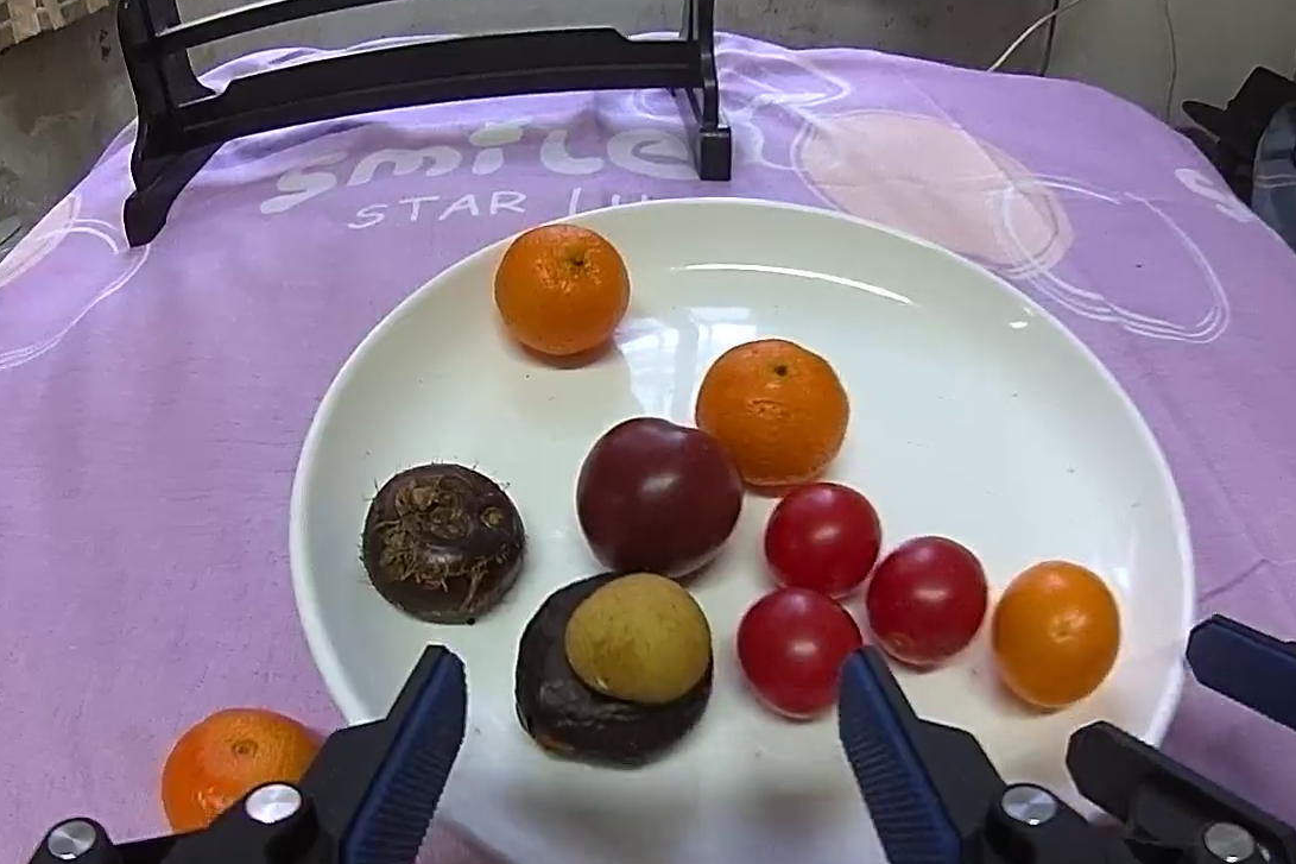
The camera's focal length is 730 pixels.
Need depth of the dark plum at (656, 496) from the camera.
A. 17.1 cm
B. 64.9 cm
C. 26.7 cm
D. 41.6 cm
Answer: A
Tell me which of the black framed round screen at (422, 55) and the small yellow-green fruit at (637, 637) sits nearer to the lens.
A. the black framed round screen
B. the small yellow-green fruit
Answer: B
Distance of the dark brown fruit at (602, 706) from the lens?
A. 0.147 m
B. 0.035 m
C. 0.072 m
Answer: A
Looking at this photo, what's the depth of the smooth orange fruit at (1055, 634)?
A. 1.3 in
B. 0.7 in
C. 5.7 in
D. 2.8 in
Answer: C
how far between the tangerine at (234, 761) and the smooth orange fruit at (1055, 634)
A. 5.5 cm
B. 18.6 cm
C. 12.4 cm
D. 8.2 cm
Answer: B
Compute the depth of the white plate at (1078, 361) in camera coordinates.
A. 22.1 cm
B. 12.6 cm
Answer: A
